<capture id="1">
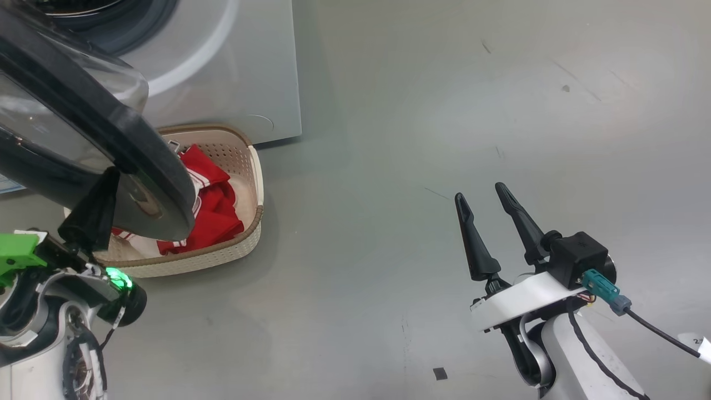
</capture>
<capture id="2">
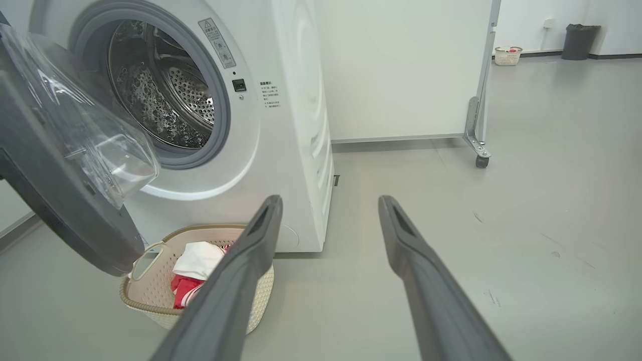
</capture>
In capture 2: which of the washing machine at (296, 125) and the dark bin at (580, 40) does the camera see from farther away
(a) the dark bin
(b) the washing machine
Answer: (a) the dark bin
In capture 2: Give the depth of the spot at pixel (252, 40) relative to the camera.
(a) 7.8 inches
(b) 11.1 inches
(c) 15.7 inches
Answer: (c) 15.7 inches
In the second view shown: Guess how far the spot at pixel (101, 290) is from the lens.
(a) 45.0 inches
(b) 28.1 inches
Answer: (b) 28.1 inches
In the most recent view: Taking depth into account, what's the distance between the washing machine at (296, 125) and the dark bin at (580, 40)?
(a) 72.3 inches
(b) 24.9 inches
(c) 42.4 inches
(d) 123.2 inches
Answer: (d) 123.2 inches
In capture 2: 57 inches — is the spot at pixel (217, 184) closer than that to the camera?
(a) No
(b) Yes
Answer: (b) Yes
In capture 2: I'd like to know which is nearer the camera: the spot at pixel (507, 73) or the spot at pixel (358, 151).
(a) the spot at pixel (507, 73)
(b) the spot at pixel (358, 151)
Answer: (b) the spot at pixel (358, 151)
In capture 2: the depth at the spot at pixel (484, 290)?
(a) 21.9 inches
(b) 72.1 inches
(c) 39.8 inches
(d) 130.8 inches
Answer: (a) 21.9 inches
